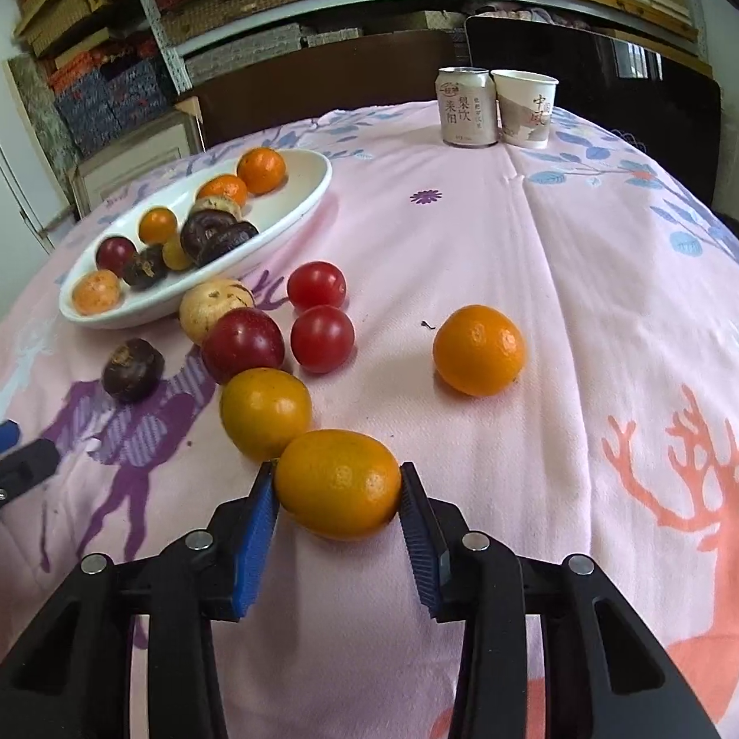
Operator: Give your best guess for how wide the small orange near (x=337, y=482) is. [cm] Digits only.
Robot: 3.8
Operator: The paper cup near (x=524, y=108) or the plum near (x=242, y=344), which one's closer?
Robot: plum
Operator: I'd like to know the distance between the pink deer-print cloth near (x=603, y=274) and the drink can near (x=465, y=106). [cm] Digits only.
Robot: 24.6
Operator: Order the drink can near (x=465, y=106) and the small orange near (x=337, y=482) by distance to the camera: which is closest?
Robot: small orange
